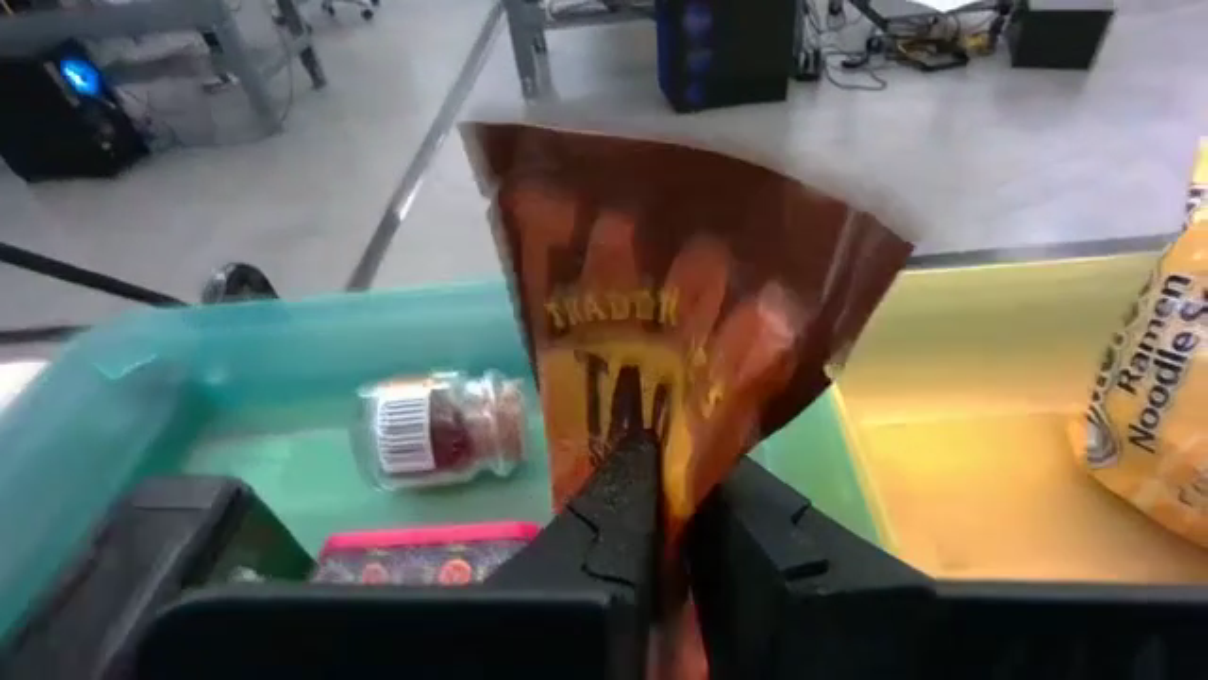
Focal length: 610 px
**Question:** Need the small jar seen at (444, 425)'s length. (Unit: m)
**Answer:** 0.058 meters

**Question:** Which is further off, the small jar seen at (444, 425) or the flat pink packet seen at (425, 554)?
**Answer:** the small jar

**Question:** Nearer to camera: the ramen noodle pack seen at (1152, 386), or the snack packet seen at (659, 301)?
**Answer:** the snack packet

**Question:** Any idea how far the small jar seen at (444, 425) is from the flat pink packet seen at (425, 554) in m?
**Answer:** 0.055 meters

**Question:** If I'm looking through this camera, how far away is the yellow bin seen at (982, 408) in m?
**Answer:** 0.226 meters

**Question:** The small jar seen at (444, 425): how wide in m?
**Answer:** 0.038 meters

